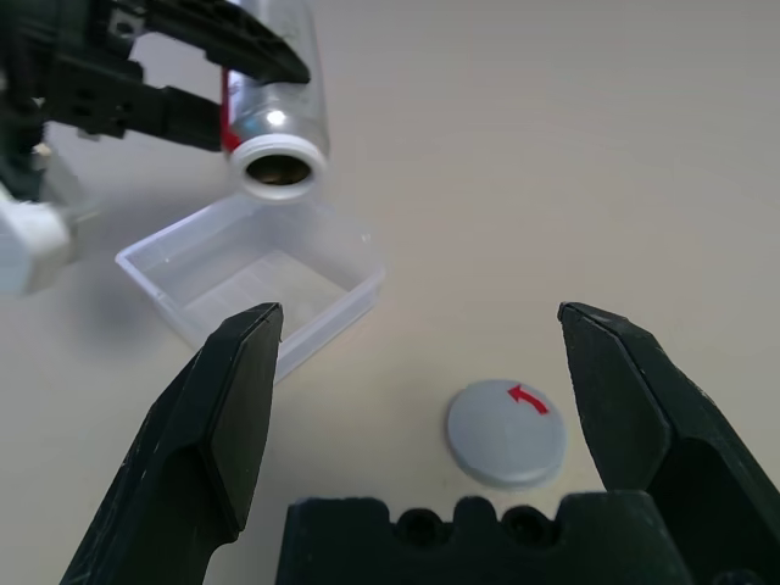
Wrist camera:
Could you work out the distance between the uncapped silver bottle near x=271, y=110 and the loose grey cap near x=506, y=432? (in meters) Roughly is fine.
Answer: 0.18 m.
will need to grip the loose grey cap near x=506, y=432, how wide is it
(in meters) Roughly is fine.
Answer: 0.05 m.
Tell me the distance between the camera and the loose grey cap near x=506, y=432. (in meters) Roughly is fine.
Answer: 0.20 m.
